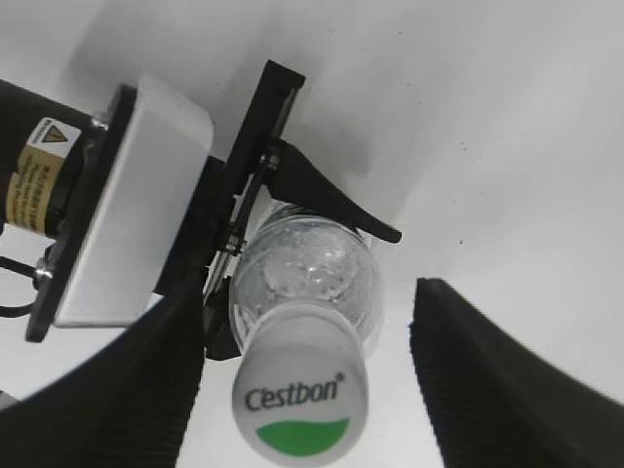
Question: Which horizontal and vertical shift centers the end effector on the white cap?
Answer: Go 0.003 metres to the left and 0.006 metres down.

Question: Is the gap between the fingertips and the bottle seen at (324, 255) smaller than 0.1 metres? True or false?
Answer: True

